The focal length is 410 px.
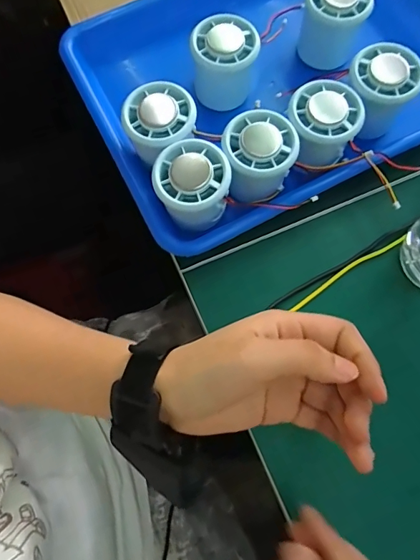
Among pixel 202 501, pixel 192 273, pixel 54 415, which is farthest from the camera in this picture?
pixel 202 501

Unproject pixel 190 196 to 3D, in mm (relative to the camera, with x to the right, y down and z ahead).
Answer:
(-14, -60, 296)

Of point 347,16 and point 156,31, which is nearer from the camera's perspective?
point 347,16

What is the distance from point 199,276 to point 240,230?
0.171 feet

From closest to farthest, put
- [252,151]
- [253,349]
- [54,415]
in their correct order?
[253,349]
[252,151]
[54,415]

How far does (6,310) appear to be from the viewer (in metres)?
0.296

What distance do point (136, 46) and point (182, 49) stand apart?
2.01 inches

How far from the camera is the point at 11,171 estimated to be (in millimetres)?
601

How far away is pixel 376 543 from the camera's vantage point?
350 millimetres

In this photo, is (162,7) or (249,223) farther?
(162,7)

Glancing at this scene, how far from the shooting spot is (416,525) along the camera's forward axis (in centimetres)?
34.3

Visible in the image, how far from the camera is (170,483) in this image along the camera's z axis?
0.261 m

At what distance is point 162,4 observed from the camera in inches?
15.04

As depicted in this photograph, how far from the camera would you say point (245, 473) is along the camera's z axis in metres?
0.501

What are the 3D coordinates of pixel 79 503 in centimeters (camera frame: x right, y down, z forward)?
(-10.9, 18.6, 35.1)

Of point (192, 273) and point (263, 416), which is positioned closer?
point (263, 416)

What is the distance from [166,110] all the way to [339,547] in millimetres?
304

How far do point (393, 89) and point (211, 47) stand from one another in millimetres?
148

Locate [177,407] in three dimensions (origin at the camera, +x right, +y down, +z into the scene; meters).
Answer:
(-0.018, 0.073, 0.240)

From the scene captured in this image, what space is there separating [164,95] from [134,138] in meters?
0.040

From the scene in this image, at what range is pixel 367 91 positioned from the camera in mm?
321

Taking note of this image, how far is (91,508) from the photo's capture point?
1.194ft

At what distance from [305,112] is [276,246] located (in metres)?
0.108
